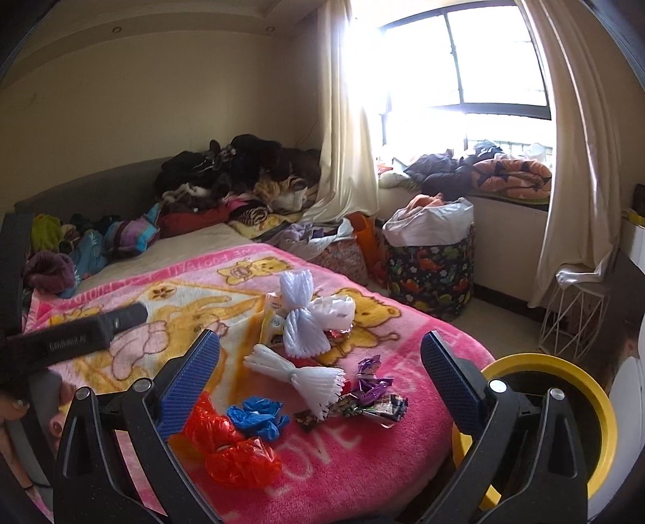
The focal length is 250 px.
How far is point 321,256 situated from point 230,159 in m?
1.016

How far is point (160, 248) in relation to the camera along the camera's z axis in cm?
112.6

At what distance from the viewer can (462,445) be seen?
0.163 m

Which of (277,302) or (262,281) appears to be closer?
(277,302)

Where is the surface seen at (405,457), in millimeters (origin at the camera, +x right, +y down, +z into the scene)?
(94, 215, 200)

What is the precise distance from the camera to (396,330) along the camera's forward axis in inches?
15.75

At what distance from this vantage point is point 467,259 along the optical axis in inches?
44.25

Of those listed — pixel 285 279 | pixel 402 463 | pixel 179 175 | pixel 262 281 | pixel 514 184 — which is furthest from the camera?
pixel 179 175

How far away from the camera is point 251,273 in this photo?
27.15 inches

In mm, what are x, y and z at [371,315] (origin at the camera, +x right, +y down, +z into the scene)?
(93, 94, 445)

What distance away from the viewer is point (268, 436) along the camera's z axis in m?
0.179

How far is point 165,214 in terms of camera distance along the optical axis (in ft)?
4.376

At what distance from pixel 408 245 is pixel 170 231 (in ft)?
4.542

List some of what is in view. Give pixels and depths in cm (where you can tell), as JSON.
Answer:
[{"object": "dinosaur-print hamper", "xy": [431, 258], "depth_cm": 111.1}, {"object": "yellow-rimmed bin", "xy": [588, 419]}, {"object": "pink cartoon blanket", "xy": [331, 456], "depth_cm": 20.0}, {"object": "white bag", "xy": [335, 308], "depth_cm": 33.8}, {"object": "blue bag", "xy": [256, 415], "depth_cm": 20.9}, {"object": "white wire stool", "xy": [573, 306]}]

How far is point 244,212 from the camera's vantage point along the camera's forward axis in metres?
1.709

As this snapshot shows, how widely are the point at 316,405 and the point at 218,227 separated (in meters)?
1.439

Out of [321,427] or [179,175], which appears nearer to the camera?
[321,427]

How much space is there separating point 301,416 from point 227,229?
4.388 ft
